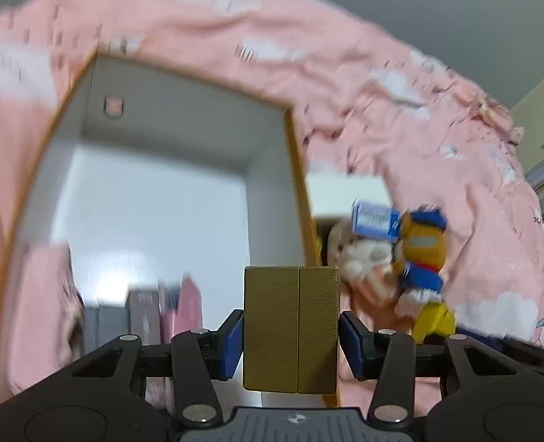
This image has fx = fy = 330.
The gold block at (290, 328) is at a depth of 131 mm.
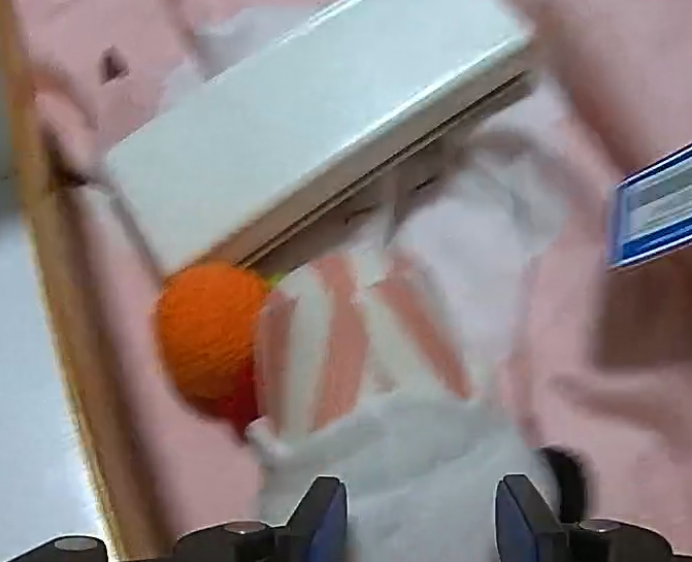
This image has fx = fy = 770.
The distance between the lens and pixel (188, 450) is 240 mm.
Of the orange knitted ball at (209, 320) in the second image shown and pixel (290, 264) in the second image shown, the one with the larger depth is pixel (290, 264) in the second image shown.
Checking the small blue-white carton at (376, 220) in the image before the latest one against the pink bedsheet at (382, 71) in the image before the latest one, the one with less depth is the small blue-white carton.
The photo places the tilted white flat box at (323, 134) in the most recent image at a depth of 258 mm.
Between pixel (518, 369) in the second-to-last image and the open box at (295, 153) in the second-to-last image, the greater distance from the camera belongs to the open box at (295, 153) in the second-to-last image.
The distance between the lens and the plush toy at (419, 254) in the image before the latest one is 335 mm.
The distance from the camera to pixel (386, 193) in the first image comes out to 422 mm.
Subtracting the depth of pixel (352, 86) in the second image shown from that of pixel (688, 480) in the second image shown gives -43 mm.
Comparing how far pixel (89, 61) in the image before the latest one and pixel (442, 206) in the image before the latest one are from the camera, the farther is pixel (442, 206) in the image before the latest one.
